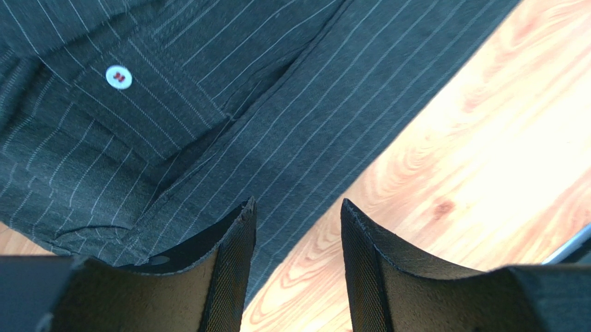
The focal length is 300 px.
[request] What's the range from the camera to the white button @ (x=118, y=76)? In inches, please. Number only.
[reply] 5.9
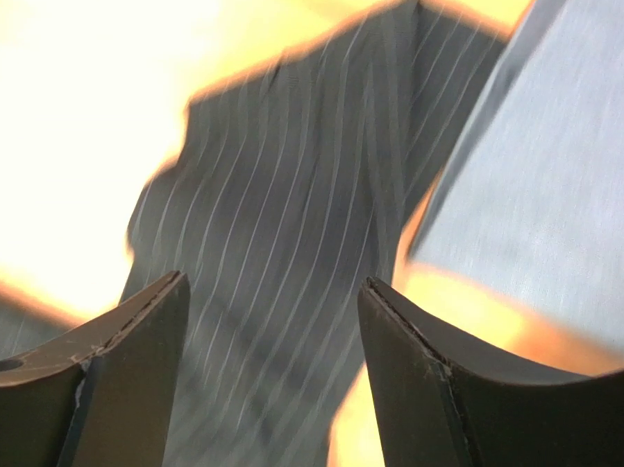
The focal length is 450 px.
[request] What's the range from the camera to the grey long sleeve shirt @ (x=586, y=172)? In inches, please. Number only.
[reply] 9.5
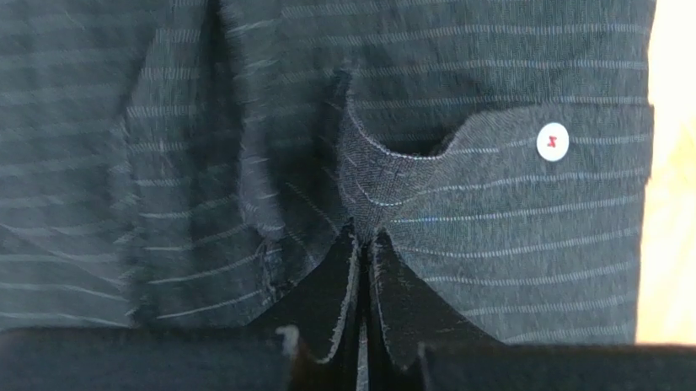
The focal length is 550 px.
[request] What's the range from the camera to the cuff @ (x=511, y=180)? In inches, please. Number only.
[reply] 7.4
